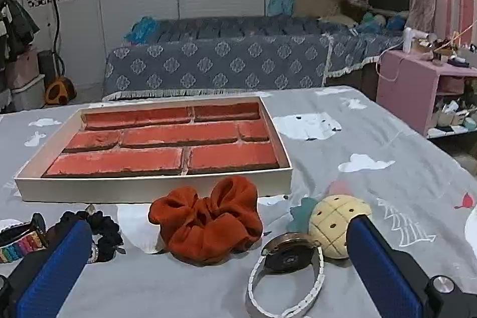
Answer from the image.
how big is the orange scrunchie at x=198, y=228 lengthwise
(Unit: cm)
8.5 centimeters

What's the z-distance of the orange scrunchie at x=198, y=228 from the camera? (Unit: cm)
25.4 centimeters

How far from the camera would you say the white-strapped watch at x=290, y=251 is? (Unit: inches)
8.7 inches

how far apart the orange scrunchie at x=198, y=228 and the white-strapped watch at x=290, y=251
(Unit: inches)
3.1 inches

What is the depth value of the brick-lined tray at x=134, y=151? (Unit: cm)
44.0 centimeters

